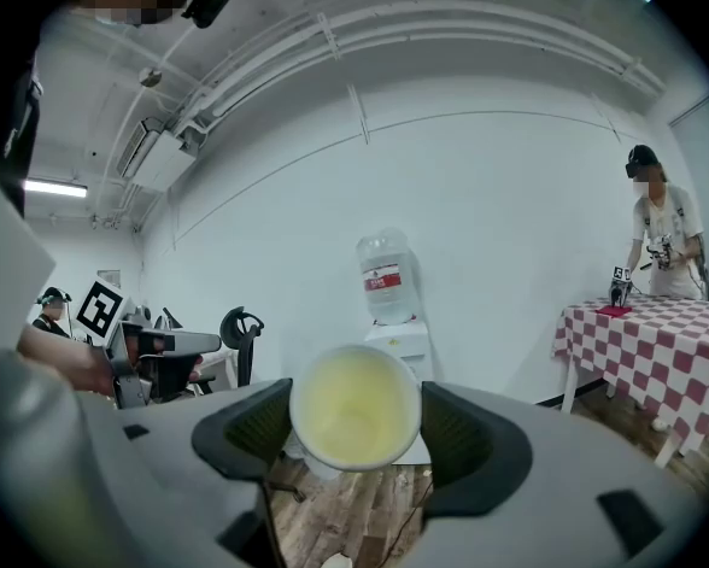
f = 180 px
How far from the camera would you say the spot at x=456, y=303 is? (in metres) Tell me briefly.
Maybe 0.912 m.
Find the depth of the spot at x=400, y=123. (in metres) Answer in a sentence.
It's roughly 0.943 m from the lens.
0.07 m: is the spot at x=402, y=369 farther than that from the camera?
Yep
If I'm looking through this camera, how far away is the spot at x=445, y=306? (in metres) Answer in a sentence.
That's 0.930 m.
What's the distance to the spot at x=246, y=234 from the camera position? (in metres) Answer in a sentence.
That's 1.289 m.
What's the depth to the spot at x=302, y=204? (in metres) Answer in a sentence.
I'd estimate 1.146 m.
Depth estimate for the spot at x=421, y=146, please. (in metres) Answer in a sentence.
I'd say 0.921 m.
